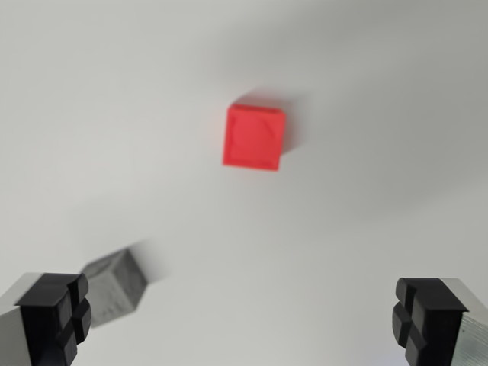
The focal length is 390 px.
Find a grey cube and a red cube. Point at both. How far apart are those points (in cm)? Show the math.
Grey cube: pixel (117, 282), depth ~ 40.1 cm
Red cube: pixel (255, 127), depth ~ 35.8 cm
Difference in the image plane ~ 20.9 cm
Depth difference = 40.1 - 35.8 = 4.3 cm
Straight-line distance = sqrt(difference in the image plane**2 + depth difference**2) = sqrt(20.9**2 + 4.3**2) = 21.3 cm
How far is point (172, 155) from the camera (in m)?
0.412
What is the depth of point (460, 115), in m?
0.399
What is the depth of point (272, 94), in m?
0.394
